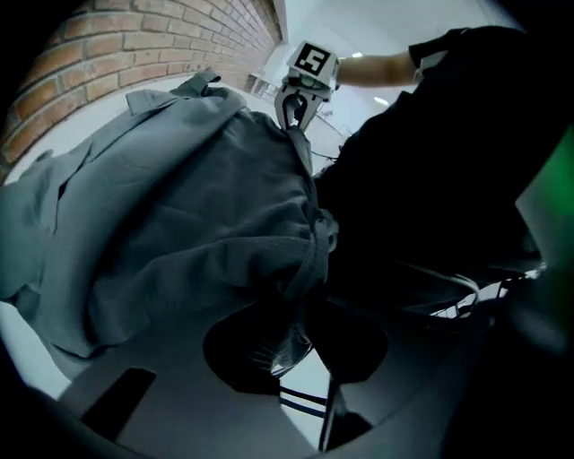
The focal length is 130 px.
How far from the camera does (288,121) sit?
0.831 feet

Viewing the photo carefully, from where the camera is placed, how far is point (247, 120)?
228mm

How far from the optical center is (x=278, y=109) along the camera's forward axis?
0.241 m

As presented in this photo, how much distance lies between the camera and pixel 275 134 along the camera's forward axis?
0.233 meters
